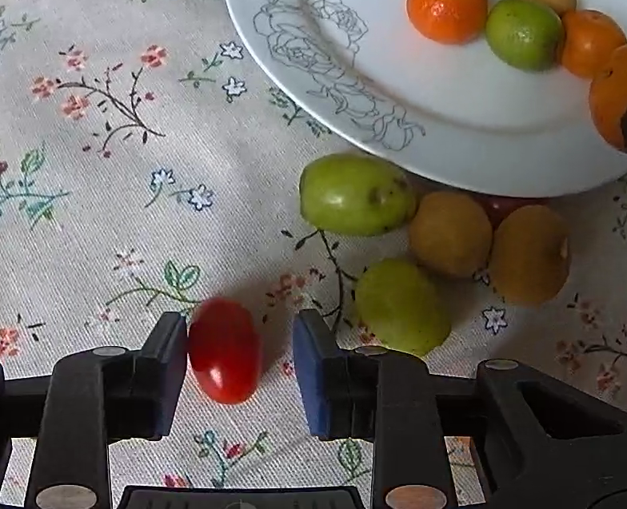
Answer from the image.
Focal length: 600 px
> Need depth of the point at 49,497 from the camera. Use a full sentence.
The distance from the camera to the point at 49,497 is 6.2cm.
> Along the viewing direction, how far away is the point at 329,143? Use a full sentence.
Judging by eye, the point at 329,143 is 21.1cm from the camera.
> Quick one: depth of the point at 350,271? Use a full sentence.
The estimated depth of the point at 350,271 from the camera is 19.3cm.
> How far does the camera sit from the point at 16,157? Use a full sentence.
Along the camera's viewing axis, the point at 16,157 is 19.5cm out.
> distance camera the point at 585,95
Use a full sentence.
The range from the camera to the point at 585,95 is 23.0cm.
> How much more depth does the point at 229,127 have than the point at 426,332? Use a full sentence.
Depth-wise, the point at 229,127 exceeds the point at 426,332 by 3.4cm.
